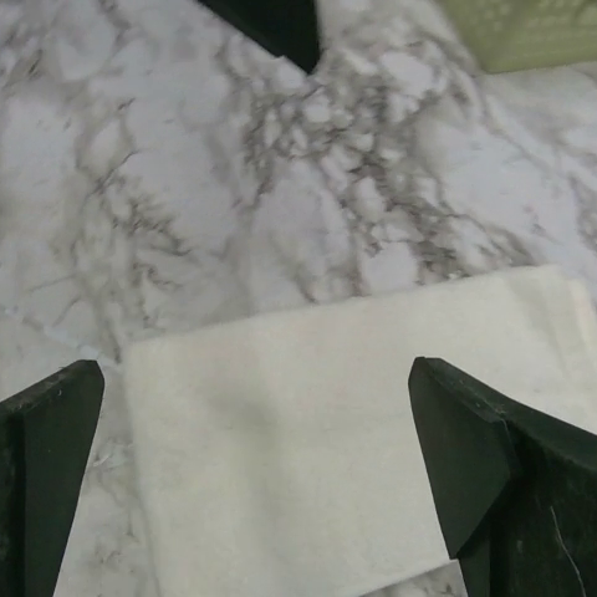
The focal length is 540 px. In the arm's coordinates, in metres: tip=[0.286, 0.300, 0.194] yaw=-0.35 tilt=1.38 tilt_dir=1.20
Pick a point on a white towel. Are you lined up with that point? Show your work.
White towel: at (279, 460)
Spot straight below the gripper: (236, 484)
Error right in the image ~ 0.024 m
Error up in the image ~ 0.013 m
Image right, in the arm's axes = (cos(yaw), sin(yaw)) = (cos(-0.35), sin(-0.35)) = (0.939, -0.343)
Image up, in the arm's axes = (-sin(yaw), cos(yaw)) = (0.343, 0.939)
Move = error right * image right + error up * image up = 0.024 * (0.939, -0.343) + 0.013 * (0.343, 0.939) = (0.027, 0.004) m
New position = tip + move = (0.286, 0.300) + (0.027, 0.004) = (0.313, 0.304) m
Distance to move = sqrt(0.027**2 + 0.004**2) = 0.027 m
Lined up (within 0.02 m)? 0.027 >= 0.02, so no
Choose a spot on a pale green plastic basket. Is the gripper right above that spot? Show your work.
Pale green plastic basket: at (524, 34)
Spot straight below the gripper: (236, 484)
Error right in the image ~ 0.219 m
Error up in the image ~ 0.339 m
Image right, in the arm's axes = (cos(yaw), sin(yaw)) = (cos(-0.35), sin(-0.35)) = (0.939, -0.343)
Image up, in the arm's axes = (-sin(yaw), cos(yaw)) = (0.343, 0.939)
Move = error right * image right + error up * image up = 0.219 * (0.939, -0.343) + 0.339 * (0.343, 0.939) = (0.322, 0.243) m
New position = tip + move = (0.286, 0.300) + (0.322, 0.243) = (0.608, 0.543) m
Distance to move = sqrt(0.322**2 + 0.243**2) = 0.403 m
Lined up (within 0.02 m)? 0.403 >= 0.02, so no
